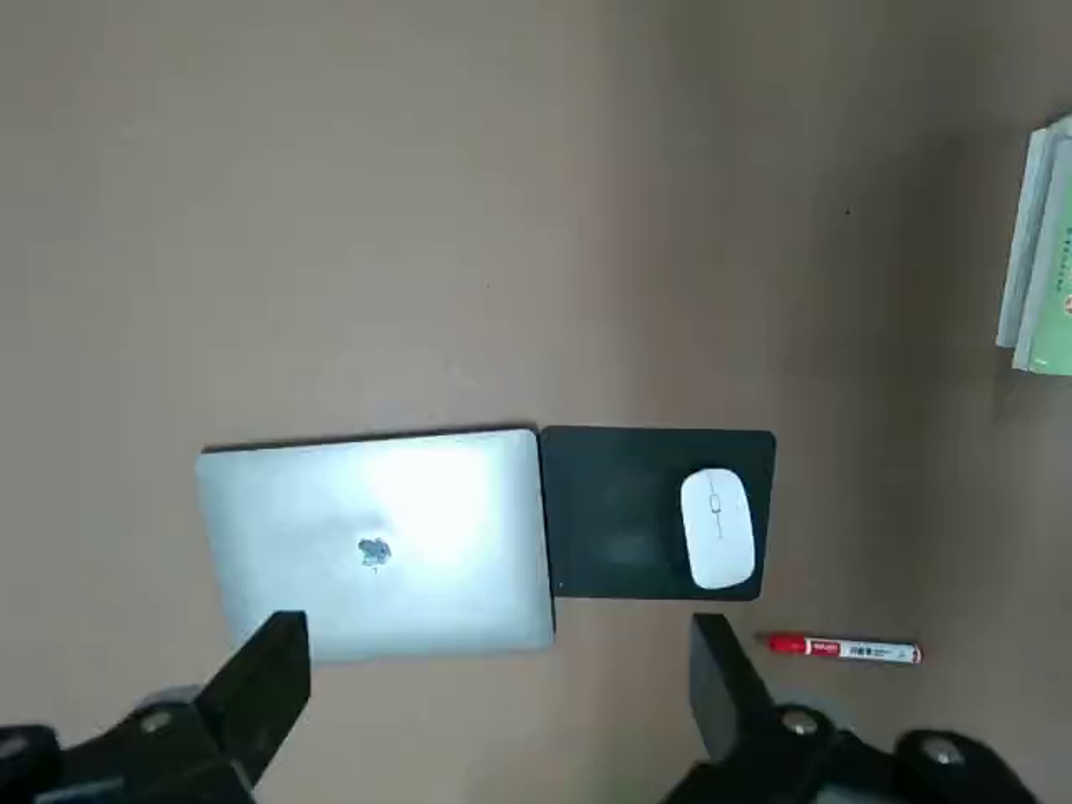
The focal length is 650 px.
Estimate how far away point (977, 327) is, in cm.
55.0
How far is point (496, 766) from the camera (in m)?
0.648
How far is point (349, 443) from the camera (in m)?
0.570
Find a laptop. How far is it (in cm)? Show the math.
Position in the image: (407, 545)
Edges: (214, 561), (543, 538)
Apparent size = sqrt((543 - 214)^2 + (561 - 538)^2) = 330 px
True size: about 30.6 cm
Depth = focal length * true size / apparent size = 650 * 30.6 / 330 = 60.3 cm
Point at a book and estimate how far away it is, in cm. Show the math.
Position in the image: (1035, 300)
Edges: (1034, 133), (1034, 372)
Apparent size = 372 - 133 = 239 px
True size: about 19.1 cm
Depth = focal length * true size / apparent size = 650 * 19.1 / 239 = 51.9 cm
